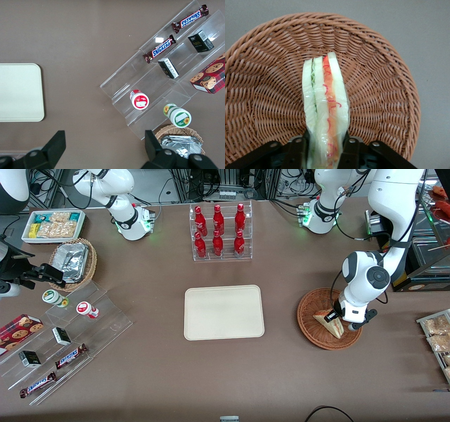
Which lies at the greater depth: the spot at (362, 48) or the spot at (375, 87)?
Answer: the spot at (375, 87)
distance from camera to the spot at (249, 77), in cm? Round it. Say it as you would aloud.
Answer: twenty centimetres
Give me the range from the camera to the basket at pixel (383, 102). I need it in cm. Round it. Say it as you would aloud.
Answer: twenty-three centimetres
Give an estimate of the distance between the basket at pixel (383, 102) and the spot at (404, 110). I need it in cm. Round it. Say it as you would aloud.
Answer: four centimetres
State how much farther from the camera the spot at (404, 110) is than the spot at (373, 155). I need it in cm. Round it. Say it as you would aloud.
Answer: nine centimetres
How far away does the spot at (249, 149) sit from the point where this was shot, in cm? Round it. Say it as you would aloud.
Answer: twenty-one centimetres
